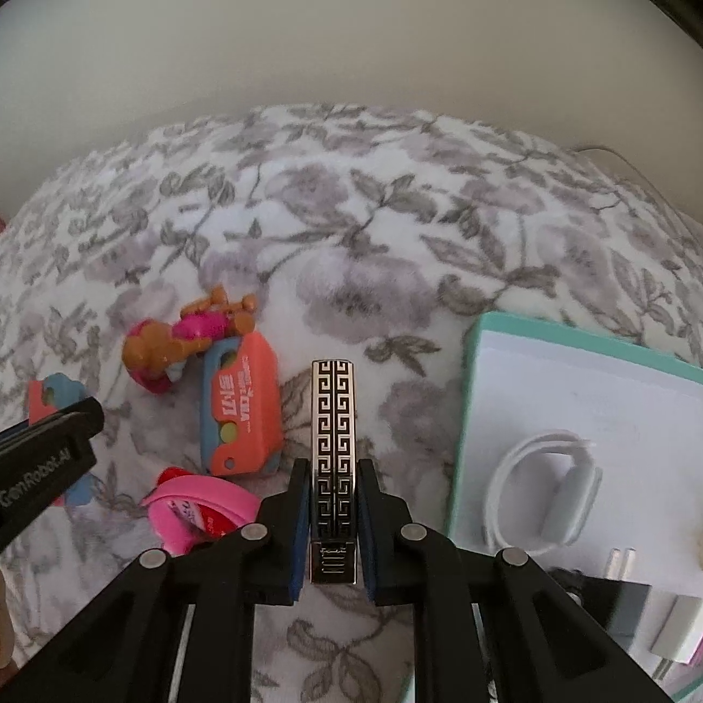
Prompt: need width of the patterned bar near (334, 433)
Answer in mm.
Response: 15mm

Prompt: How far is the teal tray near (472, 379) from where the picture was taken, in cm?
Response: 13.1cm

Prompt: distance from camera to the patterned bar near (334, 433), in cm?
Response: 11.5cm

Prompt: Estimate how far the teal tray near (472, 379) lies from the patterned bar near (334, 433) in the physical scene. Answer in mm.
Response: 64mm

